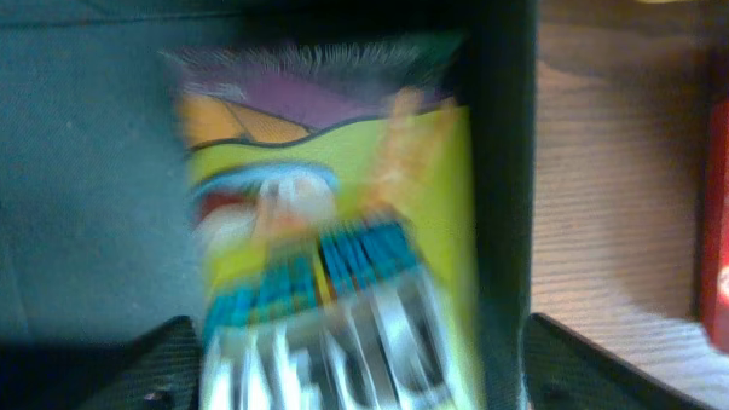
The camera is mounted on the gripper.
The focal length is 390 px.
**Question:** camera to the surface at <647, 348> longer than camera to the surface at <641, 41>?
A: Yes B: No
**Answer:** A: Yes

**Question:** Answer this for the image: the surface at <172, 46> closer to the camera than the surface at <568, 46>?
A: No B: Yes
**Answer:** B: Yes

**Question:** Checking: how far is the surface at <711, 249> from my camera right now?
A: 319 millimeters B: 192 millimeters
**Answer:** B: 192 millimeters

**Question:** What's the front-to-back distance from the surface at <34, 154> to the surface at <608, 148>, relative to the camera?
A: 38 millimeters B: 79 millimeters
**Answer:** A: 38 millimeters

